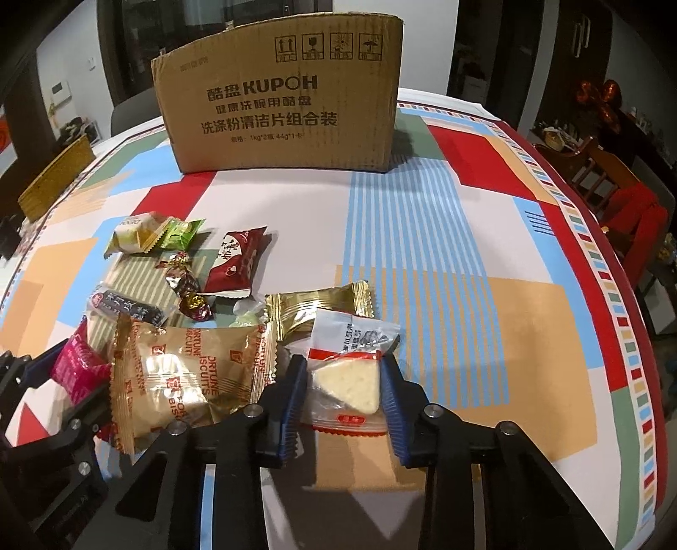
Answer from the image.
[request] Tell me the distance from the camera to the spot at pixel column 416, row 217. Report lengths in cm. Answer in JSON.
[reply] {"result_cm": 19.2}
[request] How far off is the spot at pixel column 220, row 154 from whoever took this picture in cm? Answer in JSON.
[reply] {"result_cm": 21.7}
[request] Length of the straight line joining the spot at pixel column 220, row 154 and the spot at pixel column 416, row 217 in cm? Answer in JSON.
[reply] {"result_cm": 20.0}
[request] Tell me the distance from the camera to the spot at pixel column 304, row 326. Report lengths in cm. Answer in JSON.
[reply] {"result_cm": 13.5}
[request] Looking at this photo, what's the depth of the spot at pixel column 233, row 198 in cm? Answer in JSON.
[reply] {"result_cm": 20.9}
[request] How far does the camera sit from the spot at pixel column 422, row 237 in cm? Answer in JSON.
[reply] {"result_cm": 17.9}
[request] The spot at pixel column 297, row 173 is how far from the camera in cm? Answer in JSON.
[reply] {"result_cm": 22.7}
